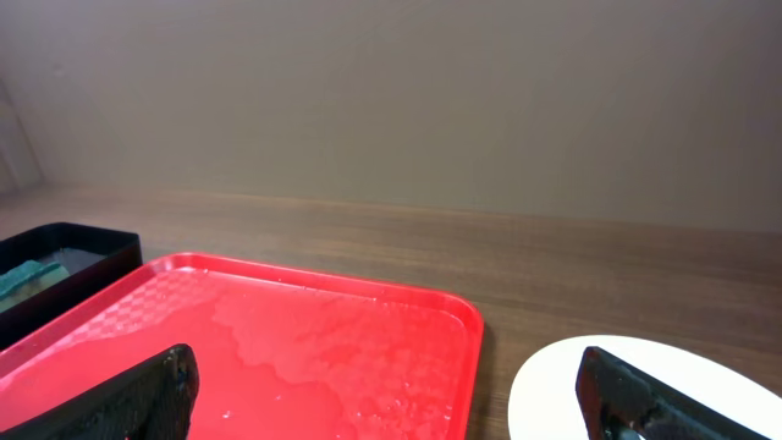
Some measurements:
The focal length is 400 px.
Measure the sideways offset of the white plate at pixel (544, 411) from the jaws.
Right 11.3 centimeters.
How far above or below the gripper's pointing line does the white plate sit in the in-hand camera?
Down 17.4 centimeters.
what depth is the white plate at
Approximately 28.5 centimeters.
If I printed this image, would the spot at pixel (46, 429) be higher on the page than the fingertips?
No.
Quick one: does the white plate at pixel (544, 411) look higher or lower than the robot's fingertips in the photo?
Lower.
